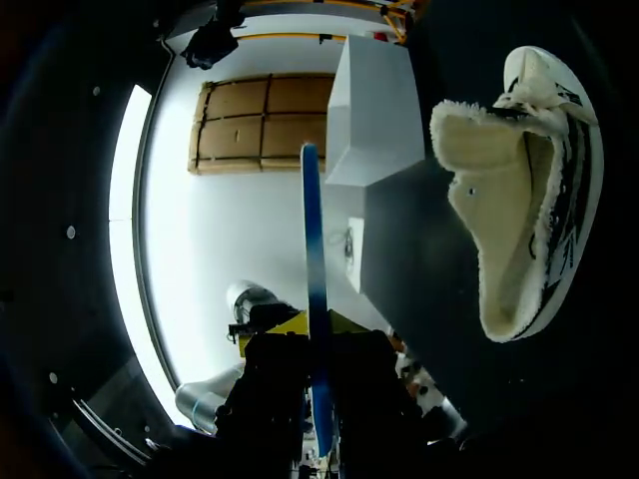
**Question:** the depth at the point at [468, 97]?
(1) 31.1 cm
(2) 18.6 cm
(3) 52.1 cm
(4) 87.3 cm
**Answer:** (2) 18.6 cm

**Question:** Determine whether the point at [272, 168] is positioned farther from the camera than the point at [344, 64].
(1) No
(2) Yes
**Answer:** (2) Yes

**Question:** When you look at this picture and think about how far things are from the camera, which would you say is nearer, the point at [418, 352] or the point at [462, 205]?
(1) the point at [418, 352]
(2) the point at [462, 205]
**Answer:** (2) the point at [462, 205]

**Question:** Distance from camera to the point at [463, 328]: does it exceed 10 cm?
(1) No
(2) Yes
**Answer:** (2) Yes

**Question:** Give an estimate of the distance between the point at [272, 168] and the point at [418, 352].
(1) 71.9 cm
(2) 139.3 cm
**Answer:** (2) 139.3 cm

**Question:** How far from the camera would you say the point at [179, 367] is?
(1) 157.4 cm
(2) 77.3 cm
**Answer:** (1) 157.4 cm

